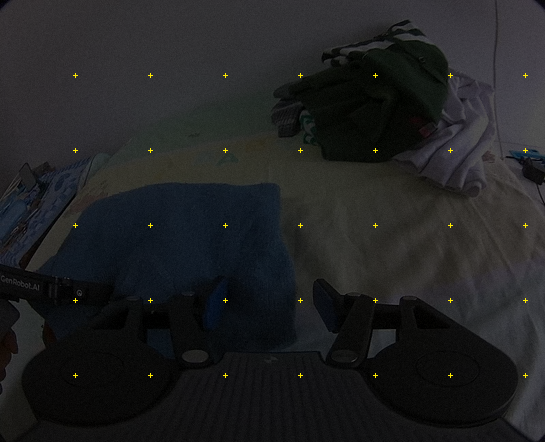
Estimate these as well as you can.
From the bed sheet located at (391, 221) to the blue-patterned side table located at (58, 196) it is 72.0 cm.
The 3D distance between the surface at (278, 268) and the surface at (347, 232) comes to 8.8 cm.
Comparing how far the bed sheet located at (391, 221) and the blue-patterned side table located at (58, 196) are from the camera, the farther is the blue-patterned side table.
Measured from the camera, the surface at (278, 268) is 14.9 cm away.
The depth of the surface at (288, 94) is 38.5 cm.
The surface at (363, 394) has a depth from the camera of 4.4 cm.
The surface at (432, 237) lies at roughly 18.3 cm from the camera.
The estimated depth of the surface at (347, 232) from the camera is 21.1 cm.
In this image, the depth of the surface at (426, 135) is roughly 23.0 cm.
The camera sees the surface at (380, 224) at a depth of 20.8 cm.
